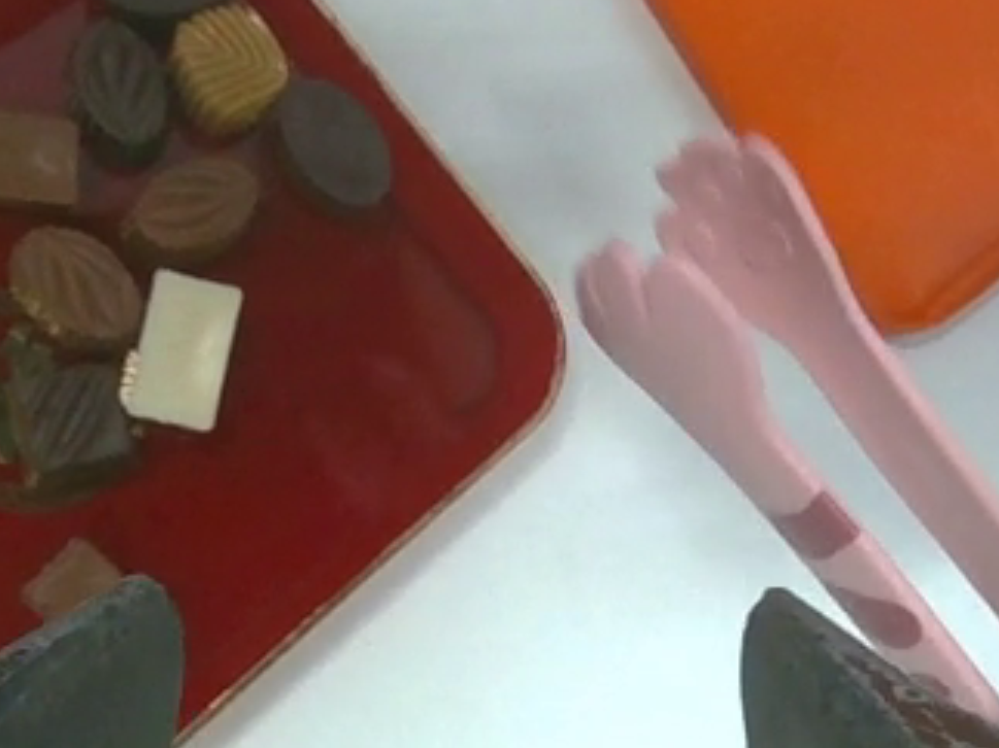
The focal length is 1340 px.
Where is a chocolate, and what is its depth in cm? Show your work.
Pixel: (199, 205)
Edge pixels: (161, 261), (228, 161)
Size in pixels = sqrt((228 - 161)^2 + (261 - 161)^2) = 120 px
True size ≈ 3.0 cm
Depth = focal length * true size / size in pixels = 1340 * 3.0 / 120 = 33.5 cm
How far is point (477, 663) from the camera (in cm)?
35.8
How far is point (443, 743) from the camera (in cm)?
35.1
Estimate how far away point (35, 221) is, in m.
0.33
